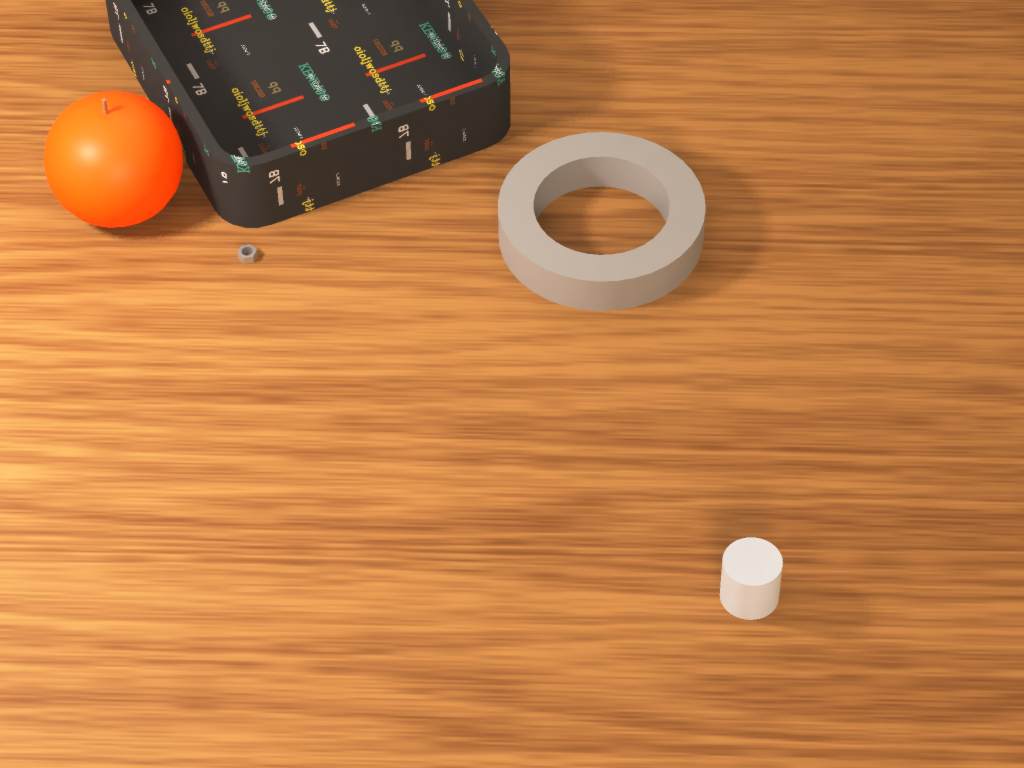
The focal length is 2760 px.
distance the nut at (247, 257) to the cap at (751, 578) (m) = 0.36
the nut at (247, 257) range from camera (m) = 1.54
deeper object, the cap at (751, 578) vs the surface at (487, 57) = surface at (487, 57)
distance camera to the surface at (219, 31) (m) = 1.66
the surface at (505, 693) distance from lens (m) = 1.35
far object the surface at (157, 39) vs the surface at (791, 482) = surface at (157, 39)
